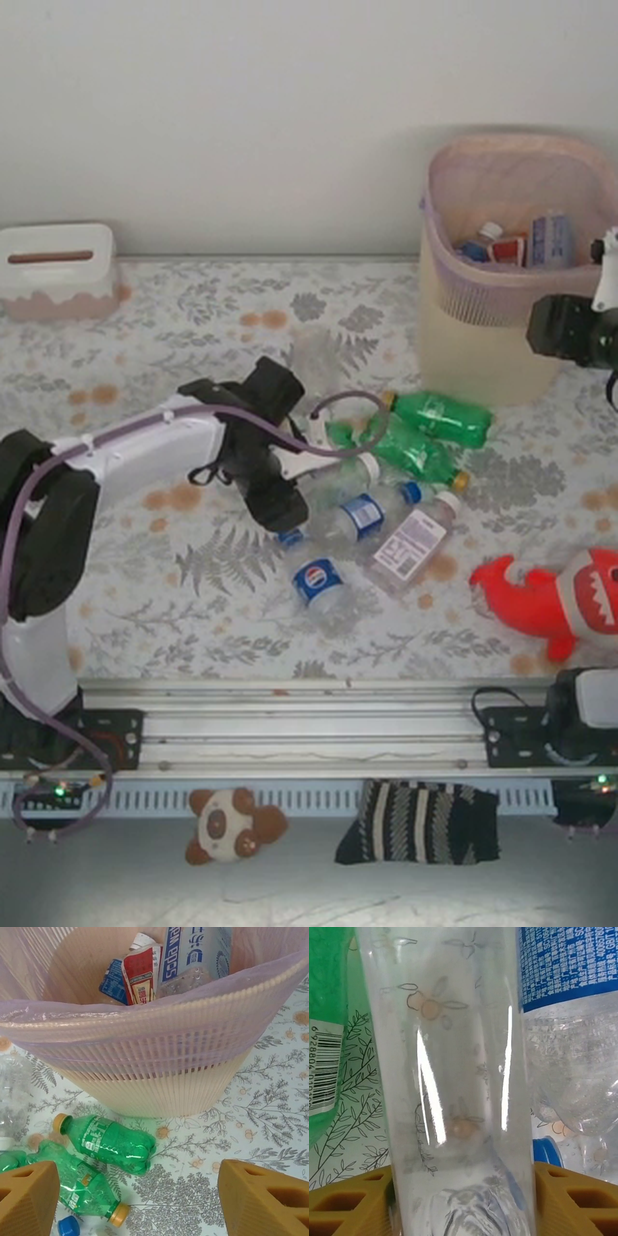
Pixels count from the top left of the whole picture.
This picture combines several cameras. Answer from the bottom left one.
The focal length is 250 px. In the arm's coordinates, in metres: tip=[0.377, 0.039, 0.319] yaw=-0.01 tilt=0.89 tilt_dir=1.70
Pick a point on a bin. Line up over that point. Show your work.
Bin: at (143, 1075)
Where the gripper would land: (175, 1188)
Error right in the picture ≈ -0.011 m
Error up in the picture ≈ 0.083 m
Picture right, in the arm's axes = (cos(yaw), sin(yaw)) = (cos(-0.01), sin(-0.01)) = (1.000, -0.010)
Picture up, in the arm's axes = (-sin(yaw), cos(yaw)) = (0.010, 1.000)
Move = error right * picture right + error up * picture up = -0.011 * (1.000, -0.010) + 0.083 * (0.010, 1.000) = (-0.010, 0.083) m
Goal = tip + move = (0.377, 0.039) + (-0.010, 0.083) = (0.367, 0.122) m
Distance to move = sqrt((-0.010)^2 + 0.083^2) = 0.084 m
Lined up before the move (within 0.02 m)? 0.084 >= 0.02, so no
